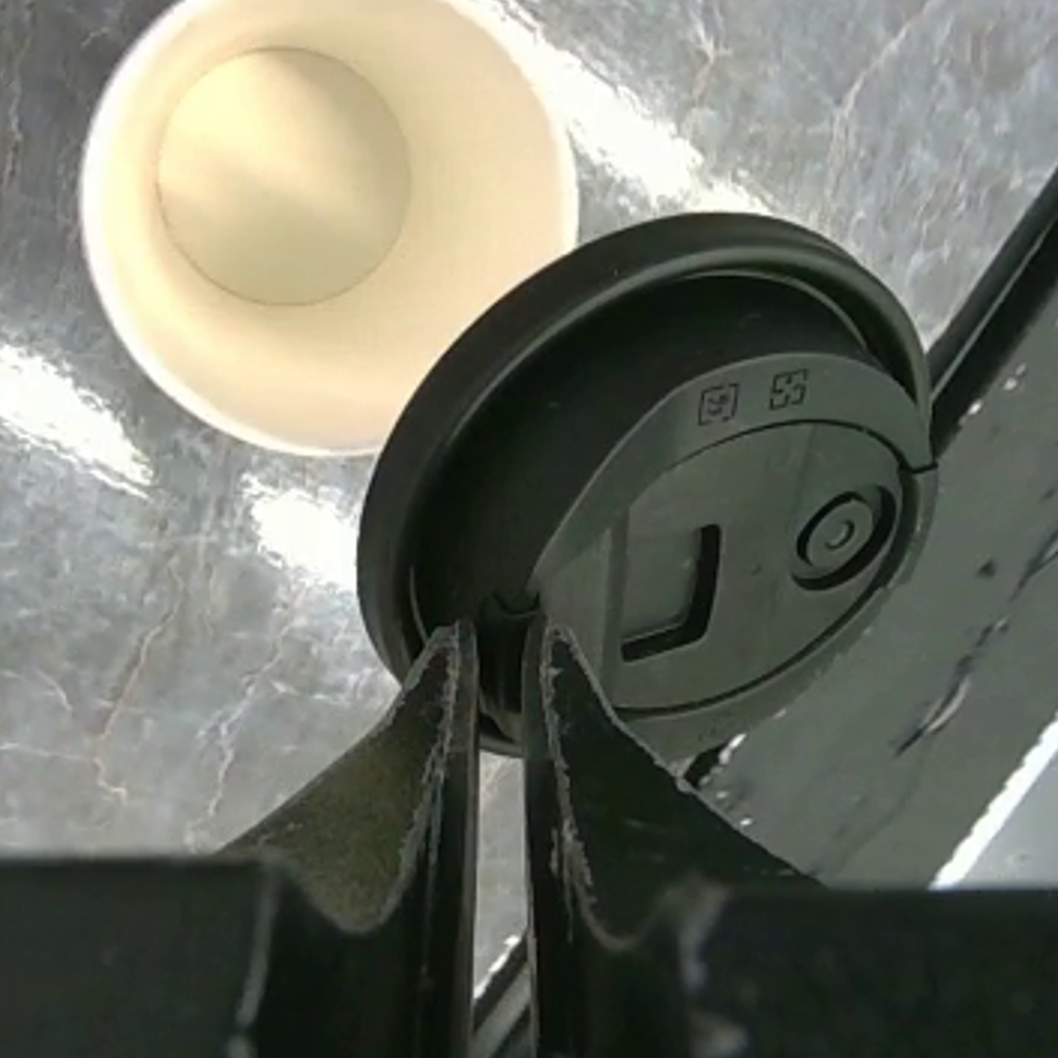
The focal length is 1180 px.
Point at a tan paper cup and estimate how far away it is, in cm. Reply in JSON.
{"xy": [328, 163], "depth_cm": 29.2}
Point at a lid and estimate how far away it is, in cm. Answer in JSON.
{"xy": [666, 451], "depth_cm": 14.1}
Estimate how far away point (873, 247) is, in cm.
35.0
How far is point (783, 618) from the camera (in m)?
0.171
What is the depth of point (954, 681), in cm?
41.3
